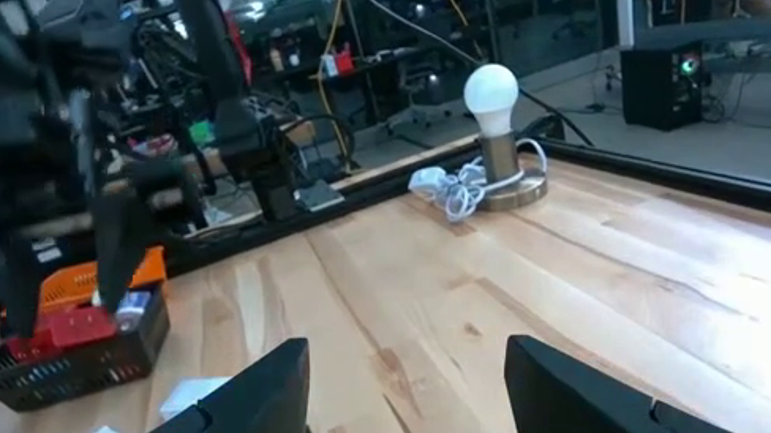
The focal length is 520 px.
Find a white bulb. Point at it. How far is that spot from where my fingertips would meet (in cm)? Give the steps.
Where the fingertips would meet: pixel (420, 365), depth ≈ 10.9 cm
White bulb: pixel (490, 86), depth ≈ 57.4 cm
Forward = object depth - fingertip depth = 57.4 - 10.9 = 46.5 cm
Right of the fingertips ≈ 12.4 cm
Down from the fingertips ≈ -23.1 cm
Straight-line distance = sqrt(forward^2 + right^2 + down^2) = sqrt(46.5^2 + 12.4^2 + (-23.1)^2) = 53.4 cm
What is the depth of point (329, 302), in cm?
50.3
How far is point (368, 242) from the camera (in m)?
0.611
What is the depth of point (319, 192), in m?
0.775
